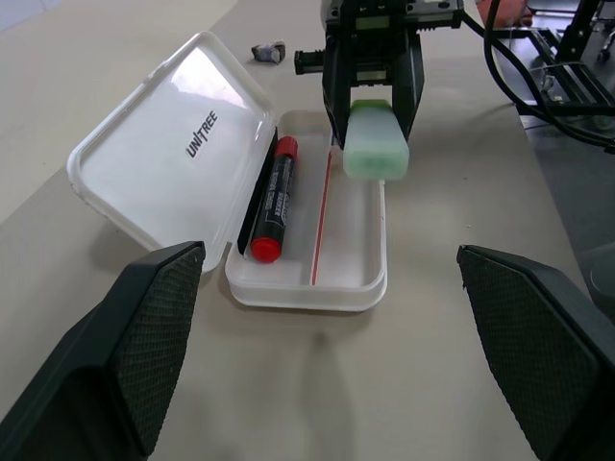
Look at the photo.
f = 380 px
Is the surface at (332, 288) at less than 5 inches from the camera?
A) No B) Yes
A
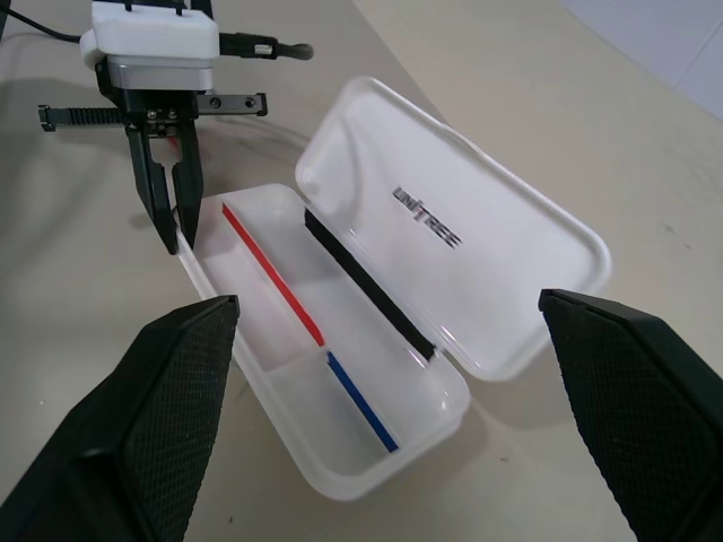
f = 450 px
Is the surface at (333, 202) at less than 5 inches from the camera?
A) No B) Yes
A
